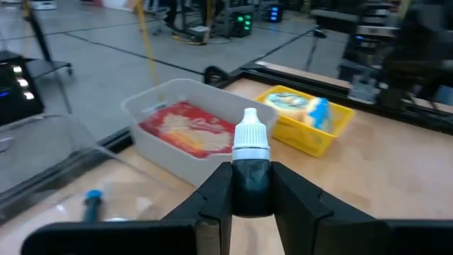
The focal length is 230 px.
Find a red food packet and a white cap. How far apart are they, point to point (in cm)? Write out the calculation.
Red food packet: pixel (199, 133), depth: about 33.5 cm
White cap: pixel (250, 146), depth: about 9.7 cm
Difference across the image: about 5.2 cm
Depth difference = 33.5 - 9.7 = 23.8 cm
Total distance = sqrt(difference across the image^2 + depth difference^2) = sqrt(5.2^2 + 23.8^2) = 24.4 cm
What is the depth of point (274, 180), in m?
0.09
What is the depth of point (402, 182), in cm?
33.6
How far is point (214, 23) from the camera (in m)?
4.02
